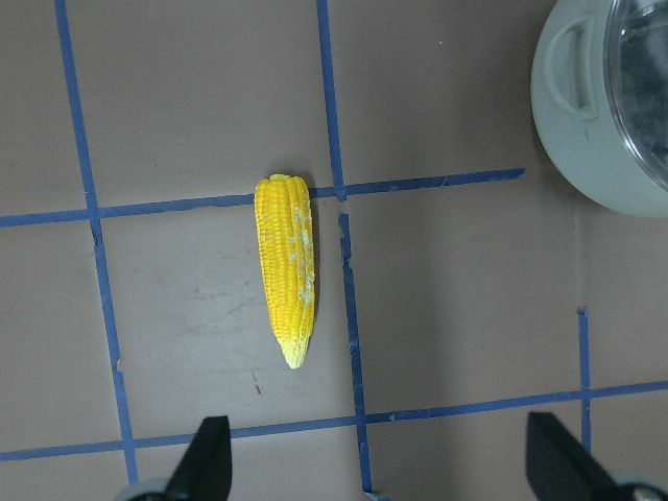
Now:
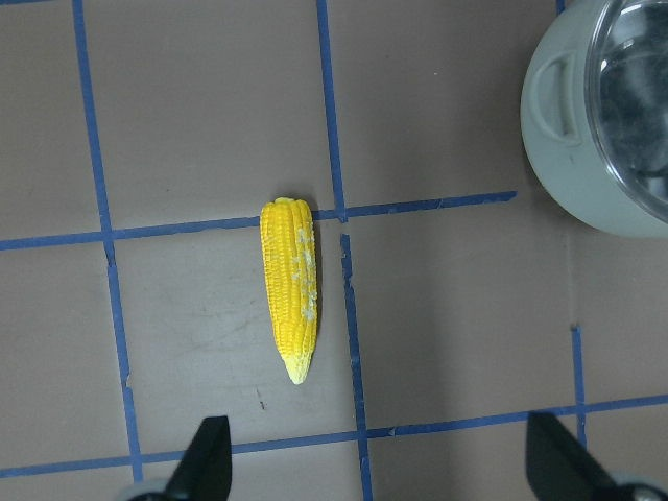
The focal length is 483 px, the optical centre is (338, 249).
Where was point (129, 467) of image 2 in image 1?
[122, 451]
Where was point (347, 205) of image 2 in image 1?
[346, 182]
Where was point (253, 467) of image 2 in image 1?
[248, 451]
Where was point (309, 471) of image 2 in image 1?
[306, 456]
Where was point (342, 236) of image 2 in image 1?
[341, 215]
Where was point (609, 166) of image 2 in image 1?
[627, 141]
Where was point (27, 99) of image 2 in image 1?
[5, 68]
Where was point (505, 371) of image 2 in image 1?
[509, 355]
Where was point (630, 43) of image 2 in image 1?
[651, 10]
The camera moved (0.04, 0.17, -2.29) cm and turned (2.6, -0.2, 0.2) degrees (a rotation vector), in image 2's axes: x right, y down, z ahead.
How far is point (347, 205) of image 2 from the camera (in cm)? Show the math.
Same point in image 1: (346, 182)
Lens distortion: small
With the camera's turn undone = (346, 182) rotated by (-2.6, 0.2, -0.2) degrees = (347, 204)
Disparity in y = 204 - 205 = -1 px, too small to triangulate
Depth ≈ 50.6 cm
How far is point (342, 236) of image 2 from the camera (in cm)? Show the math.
Same point in image 1: (341, 215)
Lens distortion: small
With the camera's turn undone = (341, 215) rotated by (-2.6, 0.2, -0.2) degrees = (343, 237)
Disparity in x = 343 - 342 = 1 px, too small to triangulate
Depth ≈ 50.9 cm
